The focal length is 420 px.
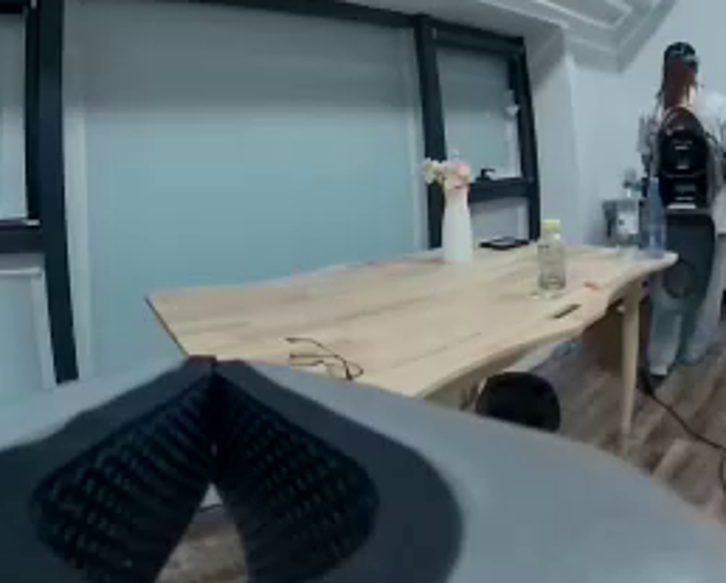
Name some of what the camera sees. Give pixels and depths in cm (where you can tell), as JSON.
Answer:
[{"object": "vase", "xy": [454, 218], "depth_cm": 140.3}, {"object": "bottle", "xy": [552, 263], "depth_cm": 101.9}, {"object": "person", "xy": [685, 161]}, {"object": "glasses", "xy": [319, 359]}]

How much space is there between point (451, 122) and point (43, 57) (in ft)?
6.493

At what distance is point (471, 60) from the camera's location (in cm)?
228.7

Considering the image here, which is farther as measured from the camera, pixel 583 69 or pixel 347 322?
pixel 583 69

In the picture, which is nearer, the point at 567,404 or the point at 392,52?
the point at 392,52

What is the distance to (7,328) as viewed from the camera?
1.105 metres

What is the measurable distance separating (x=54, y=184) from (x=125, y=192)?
26.5 centimetres

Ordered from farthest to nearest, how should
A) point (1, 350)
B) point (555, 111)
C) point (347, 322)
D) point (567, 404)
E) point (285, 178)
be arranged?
1. point (555, 111)
2. point (567, 404)
3. point (285, 178)
4. point (1, 350)
5. point (347, 322)

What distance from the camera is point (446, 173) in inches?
52.92

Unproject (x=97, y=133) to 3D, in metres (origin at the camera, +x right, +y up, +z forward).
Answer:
(-0.860, 0.491, 1.145)

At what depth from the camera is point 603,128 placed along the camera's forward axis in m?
2.761

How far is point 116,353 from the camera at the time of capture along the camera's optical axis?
137.1 centimetres

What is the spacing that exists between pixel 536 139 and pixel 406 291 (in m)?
1.987

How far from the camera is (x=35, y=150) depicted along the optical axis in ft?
3.160

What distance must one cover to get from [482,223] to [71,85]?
221.8 cm

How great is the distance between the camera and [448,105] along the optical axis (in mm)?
2208

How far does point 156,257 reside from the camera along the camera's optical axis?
1.381m

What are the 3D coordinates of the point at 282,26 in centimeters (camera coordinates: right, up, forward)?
(-27.2, 106.2, 149.9)
